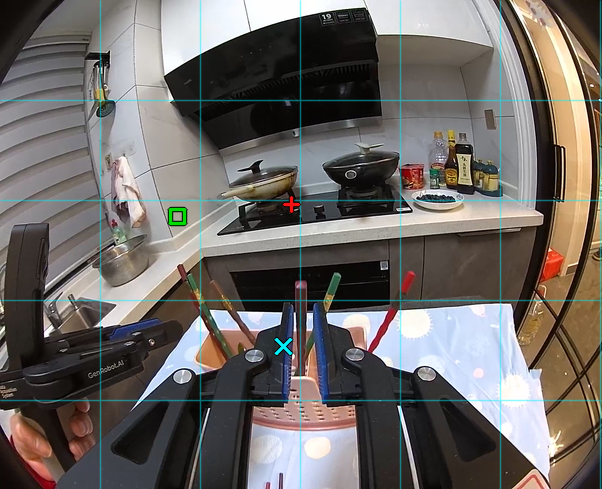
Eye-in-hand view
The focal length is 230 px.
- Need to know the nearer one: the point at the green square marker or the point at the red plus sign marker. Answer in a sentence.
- The closer one is the point at the green square marker.
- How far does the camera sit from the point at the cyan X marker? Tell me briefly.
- Estimated at 8.5 cm.
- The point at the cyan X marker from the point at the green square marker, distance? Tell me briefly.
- 98.8 cm or so.
